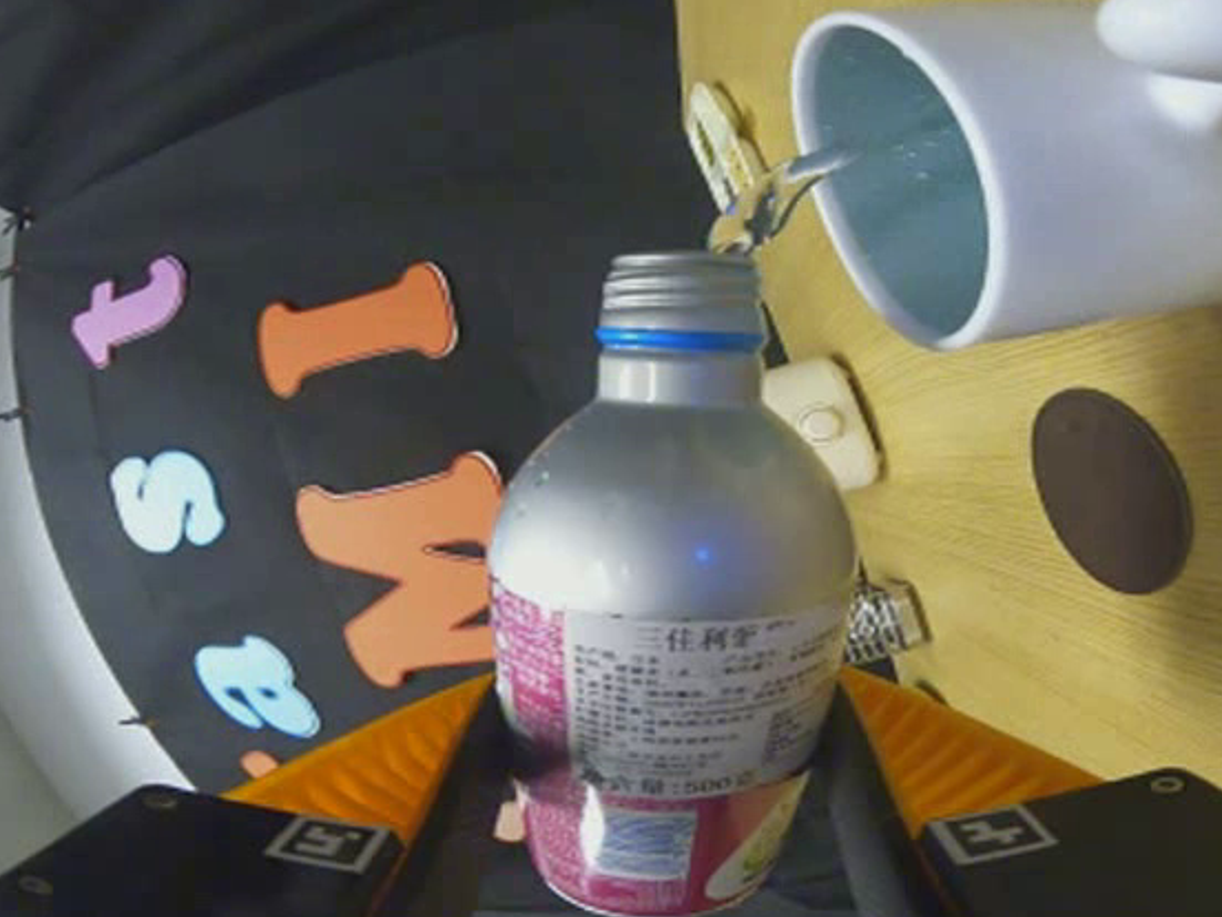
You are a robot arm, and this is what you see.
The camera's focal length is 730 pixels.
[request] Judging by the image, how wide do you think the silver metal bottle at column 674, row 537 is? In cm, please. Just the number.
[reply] 5.8
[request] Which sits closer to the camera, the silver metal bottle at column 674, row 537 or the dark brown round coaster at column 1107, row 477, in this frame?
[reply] silver metal bottle
